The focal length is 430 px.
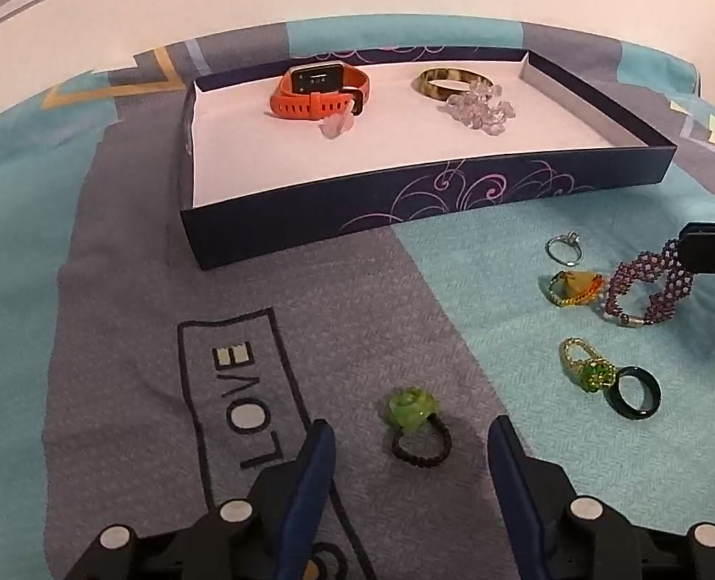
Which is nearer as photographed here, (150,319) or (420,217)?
(150,319)

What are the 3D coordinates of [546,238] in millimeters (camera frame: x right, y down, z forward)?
(92, -26, 193)

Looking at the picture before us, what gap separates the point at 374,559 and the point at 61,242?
8.90 inches

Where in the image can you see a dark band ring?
(636, 401)

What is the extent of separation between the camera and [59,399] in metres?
0.135

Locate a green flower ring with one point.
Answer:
[416, 425]

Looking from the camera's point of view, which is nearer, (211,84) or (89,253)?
(89,253)

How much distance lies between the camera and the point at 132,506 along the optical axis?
0.110 metres

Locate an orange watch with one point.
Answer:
[324, 93]

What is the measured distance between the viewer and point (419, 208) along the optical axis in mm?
195

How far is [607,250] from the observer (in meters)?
0.188

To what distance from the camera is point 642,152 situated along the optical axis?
0.209m

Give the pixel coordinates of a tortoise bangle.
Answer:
(454, 82)

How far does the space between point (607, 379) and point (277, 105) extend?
0.835ft

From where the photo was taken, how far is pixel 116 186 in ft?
0.763

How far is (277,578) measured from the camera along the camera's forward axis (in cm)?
6.1

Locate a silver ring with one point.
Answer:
[564,249]

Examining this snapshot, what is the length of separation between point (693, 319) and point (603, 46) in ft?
1.462

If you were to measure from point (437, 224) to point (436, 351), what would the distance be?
0.073 meters

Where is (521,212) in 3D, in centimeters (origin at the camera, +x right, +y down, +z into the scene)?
(8.3, -4.1, 20.7)

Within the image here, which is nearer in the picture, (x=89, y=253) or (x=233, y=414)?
(x=233, y=414)

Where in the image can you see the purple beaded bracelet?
(643, 290)

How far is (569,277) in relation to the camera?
163mm
